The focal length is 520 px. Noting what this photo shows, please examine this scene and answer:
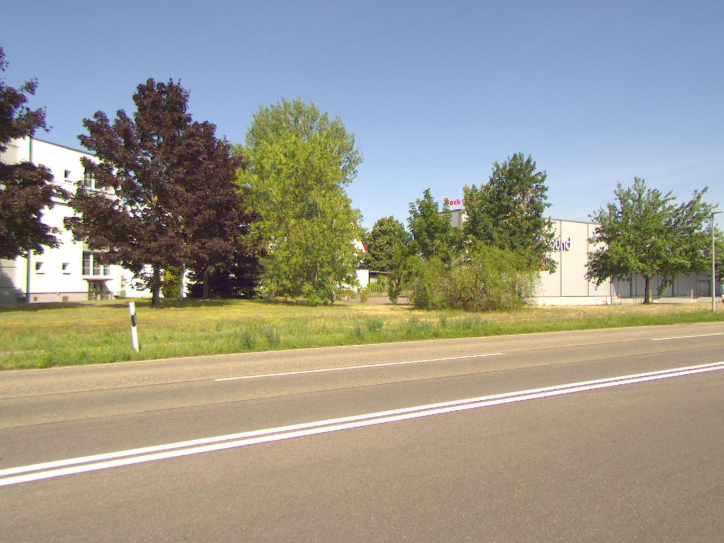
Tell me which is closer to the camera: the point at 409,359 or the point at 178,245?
the point at 409,359

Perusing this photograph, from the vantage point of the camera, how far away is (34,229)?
65.6ft

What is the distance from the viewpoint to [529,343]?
12.1 metres

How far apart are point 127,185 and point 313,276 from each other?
10839 millimetres

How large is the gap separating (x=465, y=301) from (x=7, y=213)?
18.7 metres

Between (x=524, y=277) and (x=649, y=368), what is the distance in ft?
53.1

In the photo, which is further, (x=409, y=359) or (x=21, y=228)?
(x=21, y=228)

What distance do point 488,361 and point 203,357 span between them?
5.15m

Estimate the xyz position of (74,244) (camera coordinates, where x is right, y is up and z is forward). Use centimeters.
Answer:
(-1849, 166, 3249)

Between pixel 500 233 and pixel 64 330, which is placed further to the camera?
pixel 500 233

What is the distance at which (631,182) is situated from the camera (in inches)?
1500

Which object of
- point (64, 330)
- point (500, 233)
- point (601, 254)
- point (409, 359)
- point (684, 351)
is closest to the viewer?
point (409, 359)

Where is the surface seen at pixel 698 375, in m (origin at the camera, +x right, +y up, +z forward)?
(4.87, -1.45, 7.89)

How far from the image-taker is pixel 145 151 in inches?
913

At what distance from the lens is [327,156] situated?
2803 centimetres

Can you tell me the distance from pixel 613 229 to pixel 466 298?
65.9 feet

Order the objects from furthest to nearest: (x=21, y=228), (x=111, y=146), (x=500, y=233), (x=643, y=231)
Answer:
1. (x=643, y=231)
2. (x=500, y=233)
3. (x=111, y=146)
4. (x=21, y=228)

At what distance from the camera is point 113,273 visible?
35324 mm

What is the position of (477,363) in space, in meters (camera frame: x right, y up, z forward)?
(1.91, -1.47, 8.82)

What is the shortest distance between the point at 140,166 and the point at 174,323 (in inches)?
293

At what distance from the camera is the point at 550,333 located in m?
14.3

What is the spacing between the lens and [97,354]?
973 cm

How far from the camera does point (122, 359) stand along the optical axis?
9479mm
